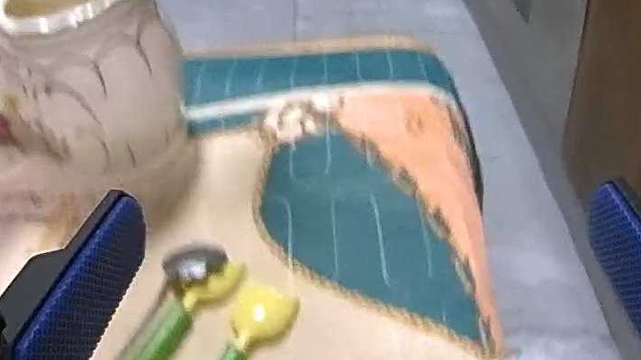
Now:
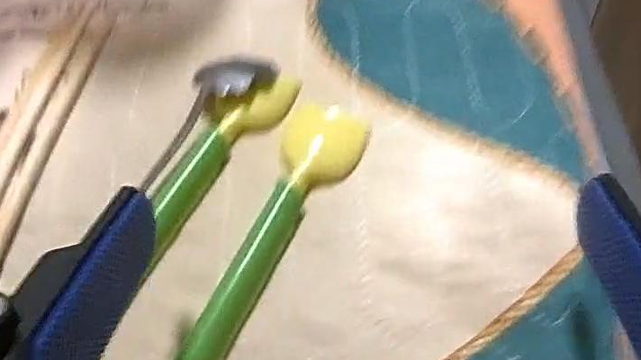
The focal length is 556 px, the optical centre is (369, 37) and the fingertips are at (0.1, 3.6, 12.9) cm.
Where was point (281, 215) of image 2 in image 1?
out of view
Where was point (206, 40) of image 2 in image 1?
[173, 229]
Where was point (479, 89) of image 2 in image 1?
[389, 264]
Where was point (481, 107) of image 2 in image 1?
[389, 279]
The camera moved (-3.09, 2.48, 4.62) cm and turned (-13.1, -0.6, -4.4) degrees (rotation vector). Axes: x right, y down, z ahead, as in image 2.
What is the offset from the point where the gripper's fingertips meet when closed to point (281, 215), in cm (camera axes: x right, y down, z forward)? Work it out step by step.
In image 1: out of view, so can't triangulate
Estimated depth ~ 14.3 cm
Right of the camera ~ -2.4 cm
Down from the camera ~ 4.8 cm
From the fingertips = (right, down, depth) - fingertips = (-2.4, 4.8, 14.3) - (0.1, 3.6, 12.9) = (-2.5, 1.2, 1.4) cm
Between the fingers? maybe
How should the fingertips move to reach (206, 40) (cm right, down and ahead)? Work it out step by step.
In image 1: (173, 229)
Lens distortion: too large to triangulate
Estimated depth ~ 20.0 cm
Right of the camera = (x - centre x) * depth / focal length = (206 - 369) * 20.0 / 556 = -5.9 cm
Down from the camera = (y - centre y) * depth / focal length = (40 - 37) * 20.0 / 556 = 0.1 cm
From the fingertips = (right, down, depth) - fingertips = (-5.9, 0.1, 20.0) - (0.1, 3.6, 12.9) = (-6.0, -3.5, 7.1) cm
Between the fingers? no
